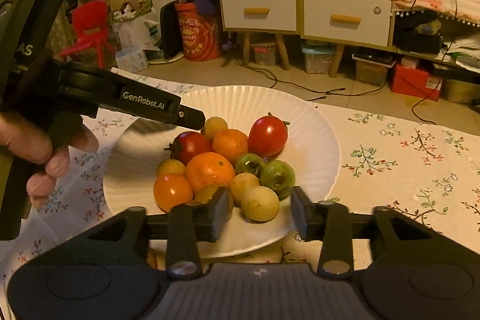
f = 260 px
Q: Within the camera frame, is the pale yellow fruit located at (260, 202) situated up or down from the white plate located at (312, 149)?
A: Down
Q: On the image's horizontal axis, does the orange fruit located at (210, 168) fall left or right of the white plate located at (312, 149)?
A: Left
Q: Estimate the width of the pale yellow fruit located at (260, 202): is it above 1.2 centimeters?
A: Yes
Q: In the camera's frame, what displacement brings the orange fruit located at (210, 168) to where the pale yellow fruit located at (260, 202) is? Give left/right, up/down and forward/back. Give it in cm.
A: Right: 4 centimeters; down: 2 centimeters; back: 4 centimeters
Q: Which 3D move takes the green fruit located at (277, 174) to the white plate located at (312, 149), stated as camera left/right, up/down and forward/back distances? Give it in cm.
A: Right: 3 centimeters; up: 1 centimeter; forward: 4 centimeters
